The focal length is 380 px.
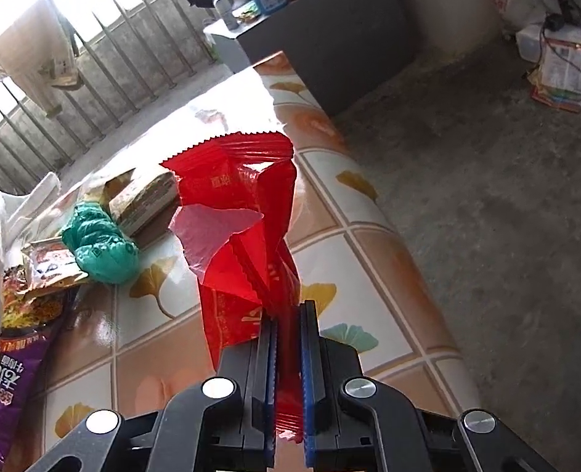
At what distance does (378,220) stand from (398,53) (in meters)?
1.14

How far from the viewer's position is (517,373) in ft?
1.75

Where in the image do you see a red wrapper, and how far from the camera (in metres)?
(246, 241), 0.115 metres

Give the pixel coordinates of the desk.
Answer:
(381, 248)

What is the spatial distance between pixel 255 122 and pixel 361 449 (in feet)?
1.20

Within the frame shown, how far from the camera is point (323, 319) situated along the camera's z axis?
0.21 metres

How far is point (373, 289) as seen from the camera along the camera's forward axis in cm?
22.0

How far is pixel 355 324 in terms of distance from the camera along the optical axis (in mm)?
204

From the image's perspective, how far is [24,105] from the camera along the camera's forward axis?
6.269 feet

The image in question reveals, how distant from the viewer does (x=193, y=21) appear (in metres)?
2.03

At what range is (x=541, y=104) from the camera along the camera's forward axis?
84.5cm

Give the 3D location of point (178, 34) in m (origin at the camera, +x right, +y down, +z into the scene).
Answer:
(-0.699, -1.248, 2.048)

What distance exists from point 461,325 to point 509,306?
9.9 centimetres

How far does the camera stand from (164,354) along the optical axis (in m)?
0.25

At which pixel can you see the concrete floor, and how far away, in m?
(530, 199), 0.711 m

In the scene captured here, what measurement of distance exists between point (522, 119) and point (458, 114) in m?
0.19

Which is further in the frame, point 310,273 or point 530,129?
point 530,129

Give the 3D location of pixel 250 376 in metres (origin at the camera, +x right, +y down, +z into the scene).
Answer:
(-0.010, 0.036, 0.092)

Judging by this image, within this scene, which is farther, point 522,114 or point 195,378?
point 522,114

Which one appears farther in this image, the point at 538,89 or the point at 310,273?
the point at 538,89
